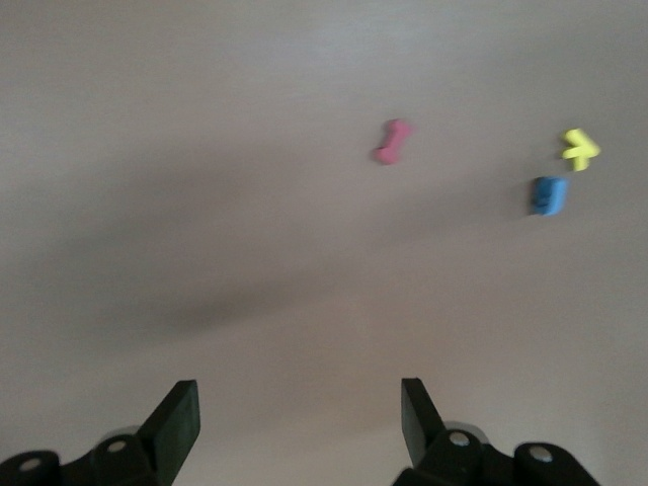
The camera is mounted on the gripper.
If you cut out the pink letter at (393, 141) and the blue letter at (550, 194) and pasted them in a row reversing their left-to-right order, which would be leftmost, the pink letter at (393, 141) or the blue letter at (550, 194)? the blue letter
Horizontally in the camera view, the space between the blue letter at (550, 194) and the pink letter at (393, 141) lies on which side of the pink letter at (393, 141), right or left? right
